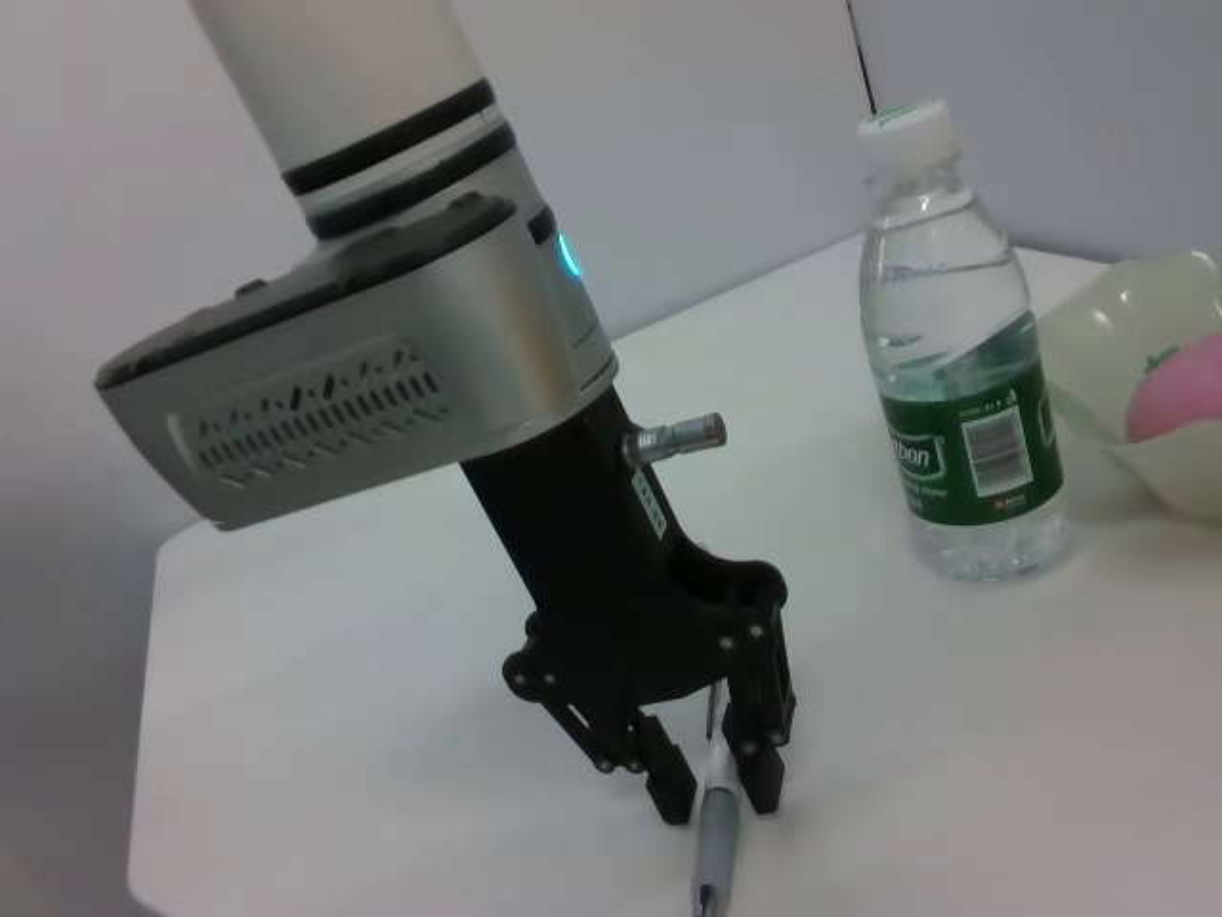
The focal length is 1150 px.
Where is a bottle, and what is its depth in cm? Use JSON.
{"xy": [967, 402], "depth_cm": 40.3}
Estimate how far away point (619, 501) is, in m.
0.301
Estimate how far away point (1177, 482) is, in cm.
41.0
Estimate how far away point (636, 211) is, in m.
0.867
